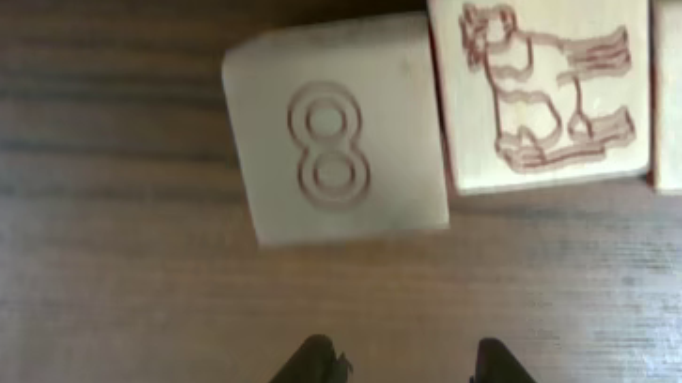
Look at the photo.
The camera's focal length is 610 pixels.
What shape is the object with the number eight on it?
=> A cube
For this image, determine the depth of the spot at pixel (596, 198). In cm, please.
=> 12.0
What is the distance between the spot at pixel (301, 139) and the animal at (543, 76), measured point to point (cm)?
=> 3.6
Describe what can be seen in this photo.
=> Pale blocks sit in a row on a brown wood-grain surface, one marked with the number 8 and the next with an outline of a four-legged animal. Part of another block shows at the right edge. The dark tips of the gripper are visible at the bottom.
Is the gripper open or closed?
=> The gripper is open, with a gap between its two dark tips.
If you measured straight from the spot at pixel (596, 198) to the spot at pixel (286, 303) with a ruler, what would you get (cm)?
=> 7.0
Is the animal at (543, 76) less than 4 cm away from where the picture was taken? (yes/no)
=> No.
